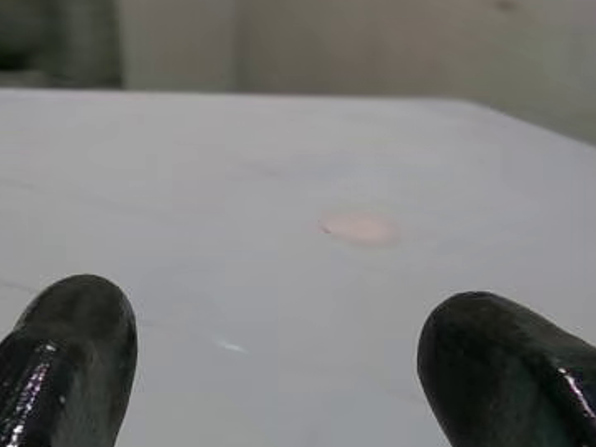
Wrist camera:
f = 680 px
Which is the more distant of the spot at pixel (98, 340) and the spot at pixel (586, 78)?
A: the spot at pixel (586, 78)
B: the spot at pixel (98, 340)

A: the spot at pixel (586, 78)

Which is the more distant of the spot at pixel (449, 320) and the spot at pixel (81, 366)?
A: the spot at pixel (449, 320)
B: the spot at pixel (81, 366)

A: the spot at pixel (449, 320)

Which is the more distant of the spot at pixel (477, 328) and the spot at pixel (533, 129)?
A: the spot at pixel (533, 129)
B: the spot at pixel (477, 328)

A: the spot at pixel (533, 129)

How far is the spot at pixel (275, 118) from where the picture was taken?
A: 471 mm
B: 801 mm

B: 801 mm

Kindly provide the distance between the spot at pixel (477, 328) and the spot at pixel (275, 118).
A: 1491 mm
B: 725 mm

B: 725 mm

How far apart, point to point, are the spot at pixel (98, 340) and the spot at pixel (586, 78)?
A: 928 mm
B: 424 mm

A: 928 mm

